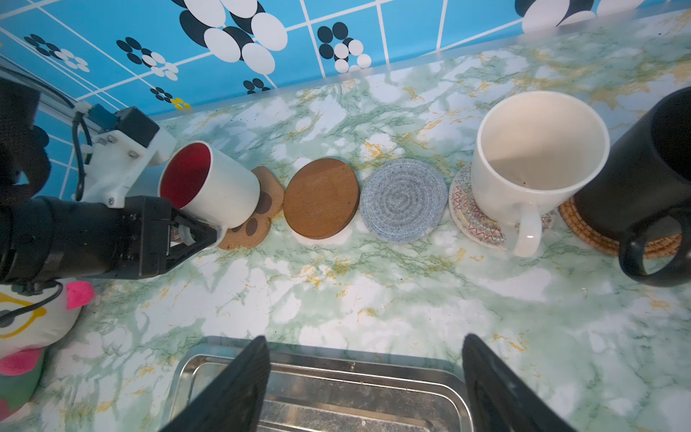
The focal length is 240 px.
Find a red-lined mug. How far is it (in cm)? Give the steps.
Location: (220, 187)
Opposite edges: (193, 216), (229, 157)
Size in pixels = sqrt((229 - 193)^2 + (216 - 157)^2) = 69 px
Real size ≈ 7.7 cm
Distance = focal length * real size / size in pixels = 240 * 7.7 / 69 = 26.8 cm
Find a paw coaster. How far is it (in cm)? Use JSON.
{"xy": [257, 221], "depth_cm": 35.0}
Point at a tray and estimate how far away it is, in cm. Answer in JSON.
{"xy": [337, 377], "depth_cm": 25.3}
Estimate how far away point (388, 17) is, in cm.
36.8
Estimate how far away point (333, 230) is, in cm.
30.8
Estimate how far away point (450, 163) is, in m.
0.309
